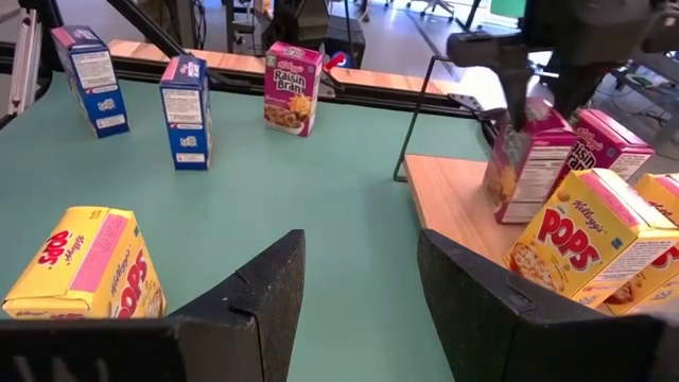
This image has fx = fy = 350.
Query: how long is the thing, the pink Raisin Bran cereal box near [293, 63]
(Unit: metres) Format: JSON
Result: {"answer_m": 0.125}
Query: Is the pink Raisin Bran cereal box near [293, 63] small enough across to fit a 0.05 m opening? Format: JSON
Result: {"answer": false}
